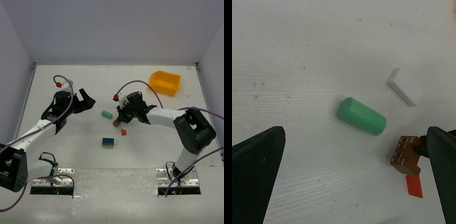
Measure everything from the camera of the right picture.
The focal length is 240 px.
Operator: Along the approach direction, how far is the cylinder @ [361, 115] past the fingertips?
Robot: 10.4 centimeters
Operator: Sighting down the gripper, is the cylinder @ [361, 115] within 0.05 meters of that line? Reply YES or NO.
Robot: NO
